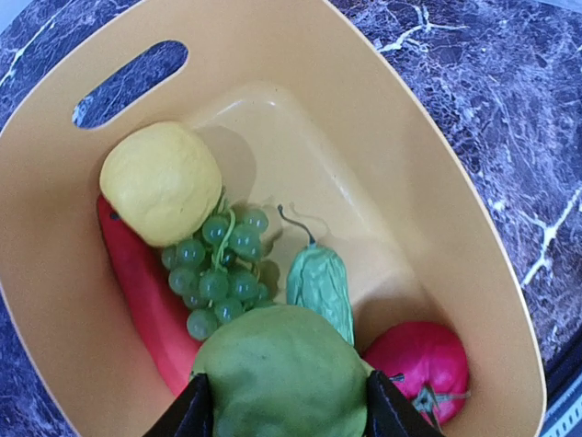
Say the depth of the surface at [194, 201]. Report lengths in centimeters. Number only.
Answer: 17.5
Which is further into the scene, the surface at [28, 327] or the surface at [268, 363]?
Answer: surface at [28, 327]
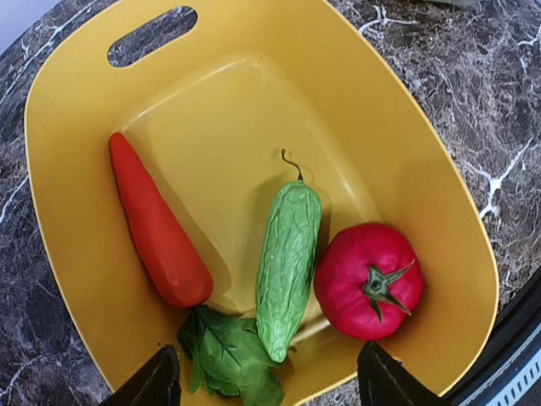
Say the depth of the surface at [29, 210]. Report lengths in centimeters. Number only.
Answer: 25.9
Which is further into the scene, the surface at [433, 307] or the surface at [123, 238]?
Answer: surface at [123, 238]
